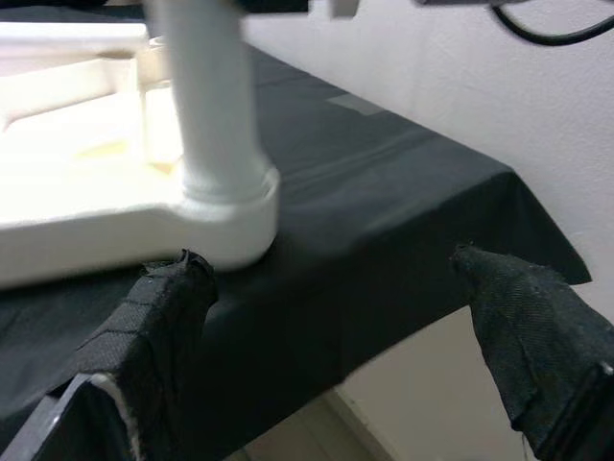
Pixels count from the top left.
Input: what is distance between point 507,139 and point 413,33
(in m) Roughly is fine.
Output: approx 0.17 meters
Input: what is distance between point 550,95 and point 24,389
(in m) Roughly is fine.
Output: approx 0.43 meters
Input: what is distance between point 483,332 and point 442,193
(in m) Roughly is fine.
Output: approx 0.26 meters
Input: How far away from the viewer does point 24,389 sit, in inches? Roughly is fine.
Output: The depth is 7 inches.
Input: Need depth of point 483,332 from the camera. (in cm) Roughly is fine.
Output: The camera is 9 centimeters from point 483,332.
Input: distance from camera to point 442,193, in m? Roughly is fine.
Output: Around 0.33 meters.
